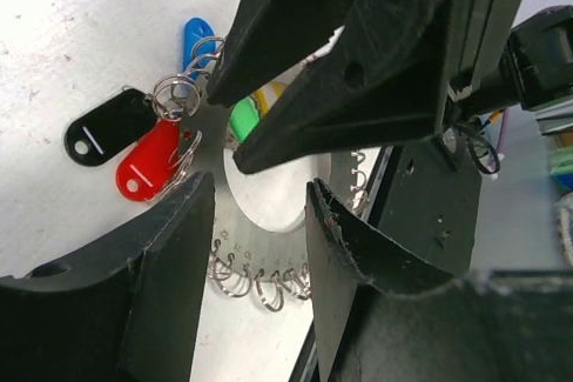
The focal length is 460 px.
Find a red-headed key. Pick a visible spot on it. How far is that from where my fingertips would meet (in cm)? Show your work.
Where the fingertips would meet: pixel (257, 185), depth: about 14.9 cm
Red-headed key: pixel (147, 168), depth: about 21.4 cm
Forward = object depth - fingertip depth = 21.4 - 14.9 = 6.5 cm
Right of the fingertips: about -5.3 cm
Down from the fingertips: about 0.0 cm
Straight-line distance = sqrt(forward^2 + right^2 + down^2) = sqrt(6.5^2 + (-5.3)^2 + 0.0^2) = 8.4 cm
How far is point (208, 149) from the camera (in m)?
0.235
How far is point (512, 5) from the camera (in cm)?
11.1
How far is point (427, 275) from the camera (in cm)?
7.1
